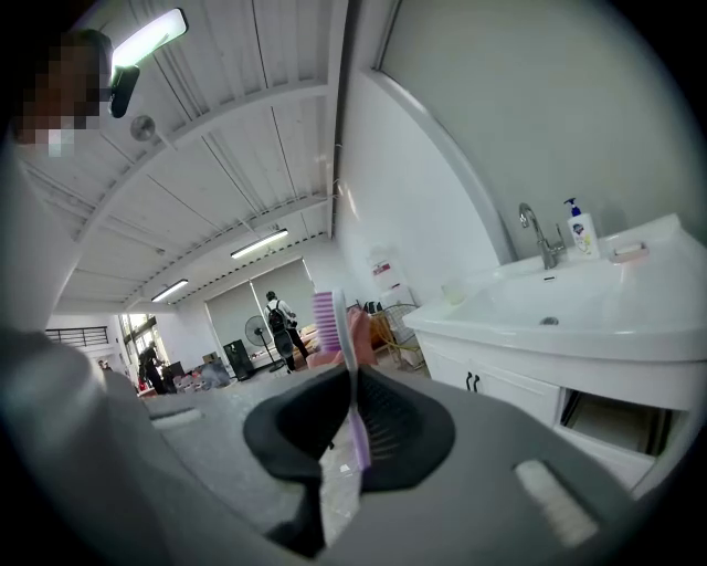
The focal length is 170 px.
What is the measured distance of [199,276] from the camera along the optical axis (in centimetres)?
337.9

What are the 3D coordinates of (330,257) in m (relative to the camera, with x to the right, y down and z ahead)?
(-0.682, -0.679, 4.545)

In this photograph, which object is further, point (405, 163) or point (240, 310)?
point (240, 310)

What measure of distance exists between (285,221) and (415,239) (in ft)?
9.475

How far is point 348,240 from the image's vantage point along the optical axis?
132.57 inches

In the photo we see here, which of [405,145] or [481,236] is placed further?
[405,145]

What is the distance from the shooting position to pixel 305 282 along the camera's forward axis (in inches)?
177.32

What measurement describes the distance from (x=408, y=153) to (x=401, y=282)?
1206 millimetres

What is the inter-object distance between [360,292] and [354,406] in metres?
4.218

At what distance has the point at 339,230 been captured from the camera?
3.746 metres

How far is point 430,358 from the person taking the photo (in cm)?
72.8

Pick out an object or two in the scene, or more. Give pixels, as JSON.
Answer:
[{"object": "lilac toothbrush", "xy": [345, 353]}]

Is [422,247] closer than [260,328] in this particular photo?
Yes

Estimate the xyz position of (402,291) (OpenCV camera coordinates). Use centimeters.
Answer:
(48.8, 10.0, 169.4)

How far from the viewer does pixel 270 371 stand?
11.646 feet

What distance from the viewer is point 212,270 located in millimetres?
3485

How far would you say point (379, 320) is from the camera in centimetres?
173.3

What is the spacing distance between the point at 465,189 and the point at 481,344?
74.2 centimetres
